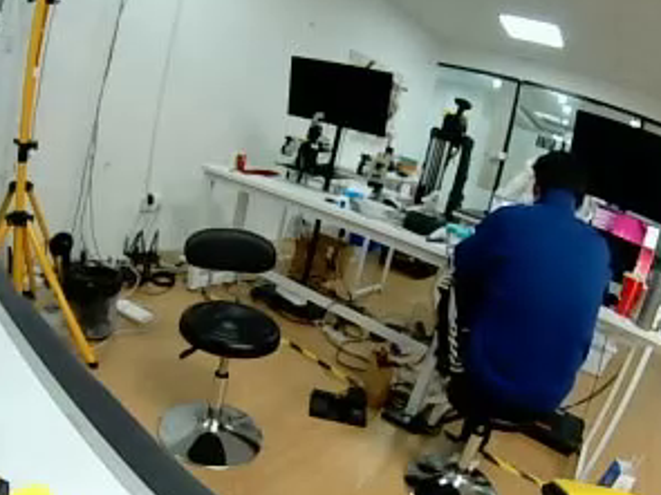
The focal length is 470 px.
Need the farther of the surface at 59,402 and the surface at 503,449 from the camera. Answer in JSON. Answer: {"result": "surface at 503,449"}
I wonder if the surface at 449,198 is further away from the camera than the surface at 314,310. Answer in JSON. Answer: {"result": true}
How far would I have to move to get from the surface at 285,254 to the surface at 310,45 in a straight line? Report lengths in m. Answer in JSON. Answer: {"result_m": 1.78}
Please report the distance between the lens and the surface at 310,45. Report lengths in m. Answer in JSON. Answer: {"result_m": 3.76}
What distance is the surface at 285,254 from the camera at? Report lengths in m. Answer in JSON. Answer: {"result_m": 3.79}
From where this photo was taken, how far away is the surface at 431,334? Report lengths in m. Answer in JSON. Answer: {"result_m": 2.81}
